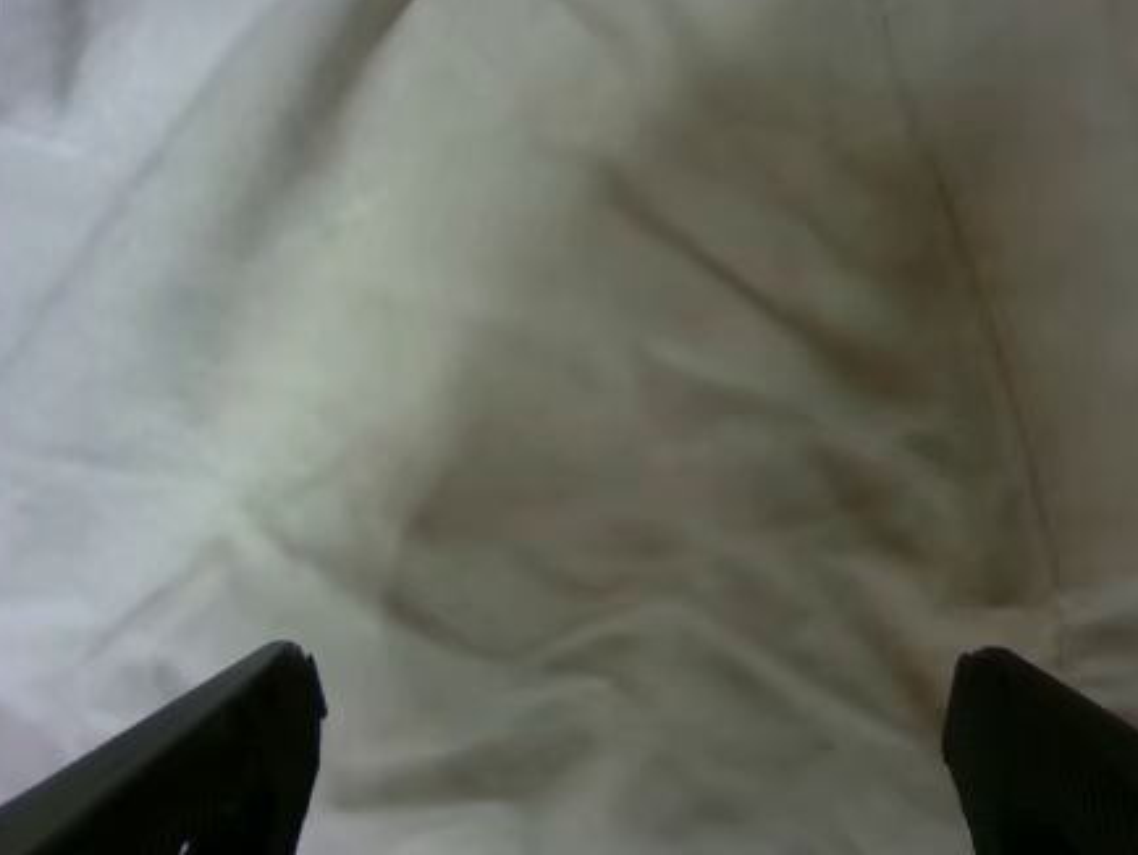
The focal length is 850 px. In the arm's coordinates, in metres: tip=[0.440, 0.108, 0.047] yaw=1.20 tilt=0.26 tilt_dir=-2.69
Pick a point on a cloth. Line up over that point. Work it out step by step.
Cloth: pixel (793, 444)
Where the gripper would land: (686, 528)
Gap right in the image ≈ 0.016 m
Gap up in the image ≈ 0.012 m
Image right, in the arm's axes = (cos(yaw), sin(yaw)) = (cos(1.20), sin(1.20)) = (0.362, 0.932)
Image up, in the arm's axes = (-sin(yaw), cos(yaw)) = (-0.932, 0.362)
Move = gap right × image right + gap up × image up = 0.016 × (0.362, 0.932) + 0.012 × (-0.932, 0.362) = (-0.005, 0.019) m
Target = tip + move = (0.440, 0.108) + (-0.005, 0.019) = (0.435, 0.127) m
Distance to move = √((-0.005)² + 0.019²) = 0.01965 m
Lined up already (within 0.02 m)? 0.01965 < 0.02, so yes
